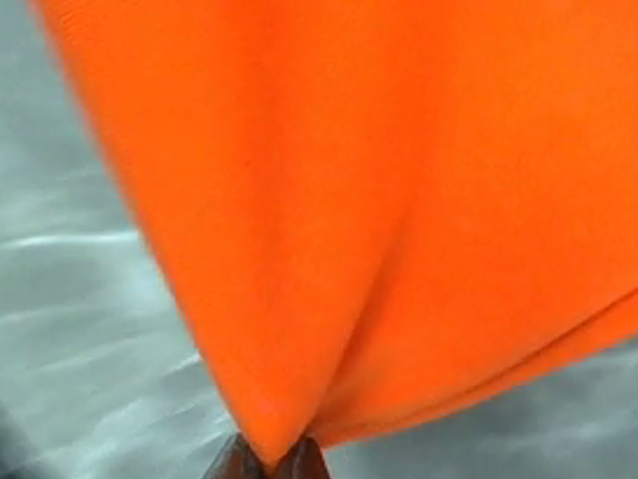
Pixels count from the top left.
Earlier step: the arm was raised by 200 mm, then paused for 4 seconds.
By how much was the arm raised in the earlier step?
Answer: 200 mm
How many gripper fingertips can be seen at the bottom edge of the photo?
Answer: Two
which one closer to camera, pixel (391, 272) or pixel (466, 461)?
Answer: Pixel (391, 272)
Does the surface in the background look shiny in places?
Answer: Yes, the greyish background has bright, shiny streaks.
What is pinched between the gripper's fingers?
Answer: A piece of orange fabric
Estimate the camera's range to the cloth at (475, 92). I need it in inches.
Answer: 6.1 inches
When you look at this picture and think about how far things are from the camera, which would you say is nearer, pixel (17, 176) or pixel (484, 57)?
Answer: Pixel (484, 57)
